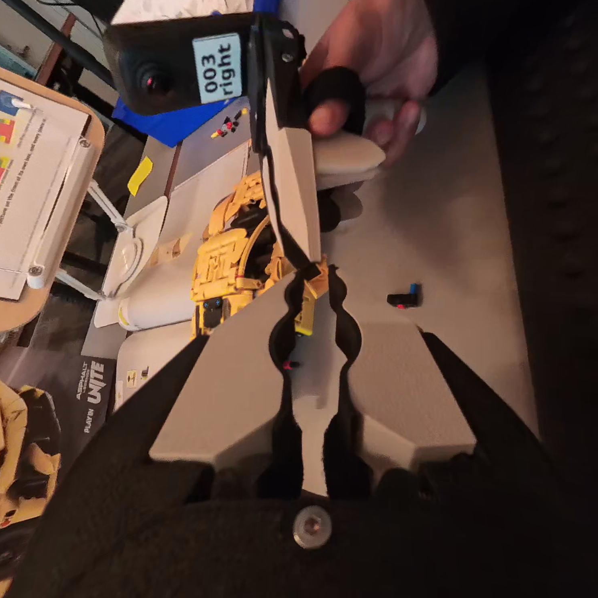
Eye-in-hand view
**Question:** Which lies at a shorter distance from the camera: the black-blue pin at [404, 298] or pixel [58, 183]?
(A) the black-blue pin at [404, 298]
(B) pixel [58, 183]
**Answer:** (A)

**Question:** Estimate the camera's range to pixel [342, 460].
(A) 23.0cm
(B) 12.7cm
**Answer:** (A)

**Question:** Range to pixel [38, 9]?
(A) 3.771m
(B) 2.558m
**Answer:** (A)

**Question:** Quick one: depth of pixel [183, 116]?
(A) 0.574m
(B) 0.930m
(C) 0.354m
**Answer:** (A)

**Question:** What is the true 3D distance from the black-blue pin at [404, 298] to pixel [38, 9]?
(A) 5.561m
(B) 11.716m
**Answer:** (A)

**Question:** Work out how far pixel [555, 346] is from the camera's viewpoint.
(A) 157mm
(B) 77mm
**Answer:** (A)

